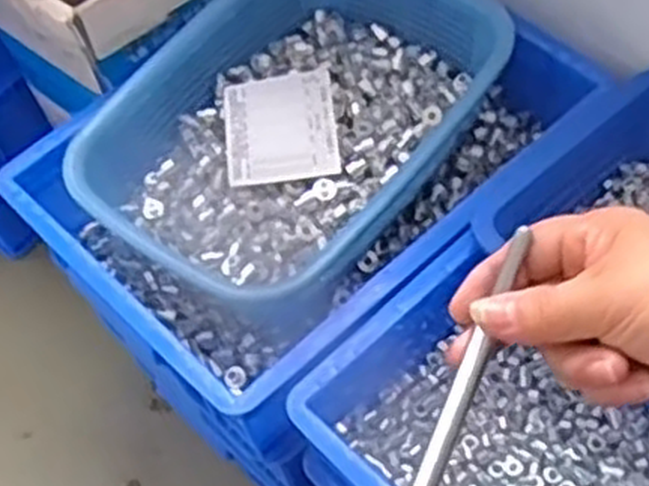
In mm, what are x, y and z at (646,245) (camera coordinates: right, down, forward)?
(129, 2, 368)

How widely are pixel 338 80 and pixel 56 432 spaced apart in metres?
0.481

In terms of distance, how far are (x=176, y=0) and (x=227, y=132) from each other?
0.114m

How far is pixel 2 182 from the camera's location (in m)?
0.750

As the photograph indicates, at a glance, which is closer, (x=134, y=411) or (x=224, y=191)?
(x=224, y=191)

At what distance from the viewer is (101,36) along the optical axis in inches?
29.89

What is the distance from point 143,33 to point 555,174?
0.356m

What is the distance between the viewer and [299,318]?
0.727 metres

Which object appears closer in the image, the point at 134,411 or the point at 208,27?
the point at 208,27

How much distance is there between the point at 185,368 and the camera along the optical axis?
63.4 centimetres

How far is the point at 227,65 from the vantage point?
83.8 centimetres

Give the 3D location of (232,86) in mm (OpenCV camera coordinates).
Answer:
(-79, -133, 818)

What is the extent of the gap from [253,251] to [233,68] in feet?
0.668

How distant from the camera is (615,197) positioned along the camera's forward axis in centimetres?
74.4

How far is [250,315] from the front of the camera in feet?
2.397

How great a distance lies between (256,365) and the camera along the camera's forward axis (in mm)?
719

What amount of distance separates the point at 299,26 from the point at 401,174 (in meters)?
0.221

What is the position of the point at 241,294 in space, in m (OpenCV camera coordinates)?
(-0.061, 0.039, 0.671)

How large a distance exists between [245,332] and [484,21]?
1.042ft

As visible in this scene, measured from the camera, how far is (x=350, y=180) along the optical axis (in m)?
0.746
